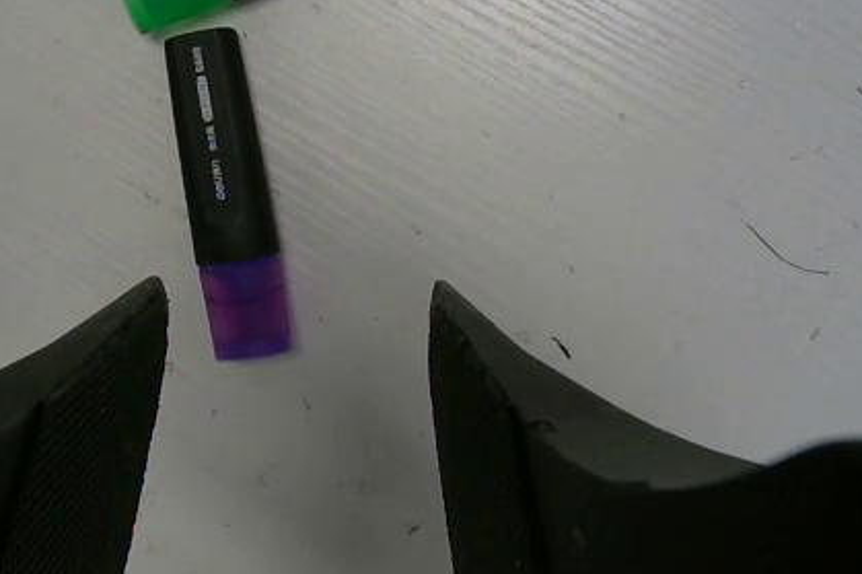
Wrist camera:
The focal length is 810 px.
The estimate for the length of the purple-and-black highlighter is 4.1 in.
The purple-and-black highlighter measures 1.0 in across.
The purple-and-black highlighter sits 9.9 in from the camera.
